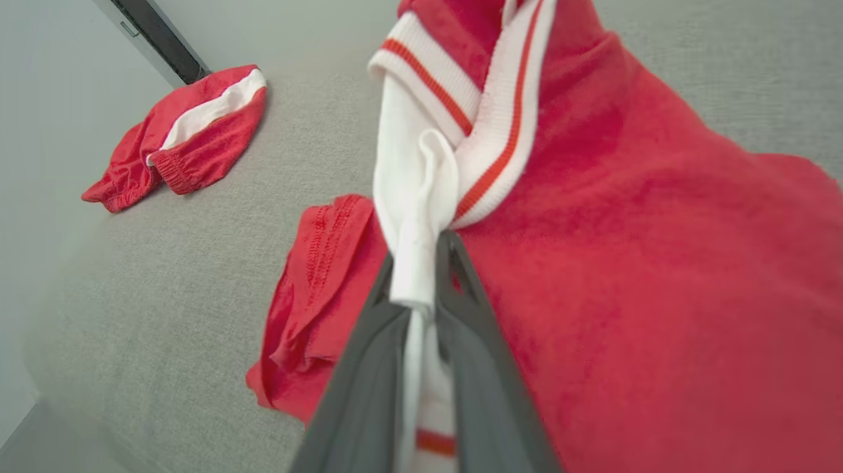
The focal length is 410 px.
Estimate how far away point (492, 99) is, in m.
0.11
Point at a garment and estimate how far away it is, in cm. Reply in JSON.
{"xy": [183, 147], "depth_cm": 39.4}
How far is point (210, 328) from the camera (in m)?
0.29
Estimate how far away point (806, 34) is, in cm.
23.5
